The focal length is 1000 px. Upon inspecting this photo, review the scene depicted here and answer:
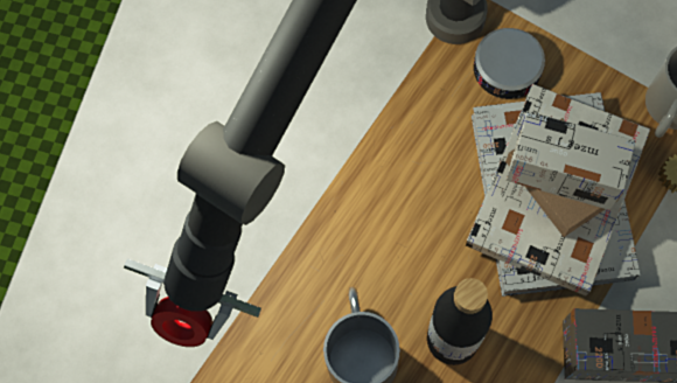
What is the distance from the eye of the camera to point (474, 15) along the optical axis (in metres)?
1.237

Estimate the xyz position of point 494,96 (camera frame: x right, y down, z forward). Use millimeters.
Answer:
(193, -118, 1234)

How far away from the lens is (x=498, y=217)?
3.728 feet

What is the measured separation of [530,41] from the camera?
1223 millimetres

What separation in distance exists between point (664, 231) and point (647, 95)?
6.79 inches

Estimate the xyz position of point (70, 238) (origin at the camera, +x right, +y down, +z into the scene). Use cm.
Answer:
(-32.0, 5.6, 119.9)

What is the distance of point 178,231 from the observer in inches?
47.12

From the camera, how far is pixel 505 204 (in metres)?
1.141

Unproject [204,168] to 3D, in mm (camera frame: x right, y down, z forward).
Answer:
(-102, -17, 761)

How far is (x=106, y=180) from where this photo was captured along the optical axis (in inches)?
48.07

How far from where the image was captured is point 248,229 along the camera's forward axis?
119.5 cm

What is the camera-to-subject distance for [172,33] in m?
1.282

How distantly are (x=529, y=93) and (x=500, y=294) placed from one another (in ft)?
0.789

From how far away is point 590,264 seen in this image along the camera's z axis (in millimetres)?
1115
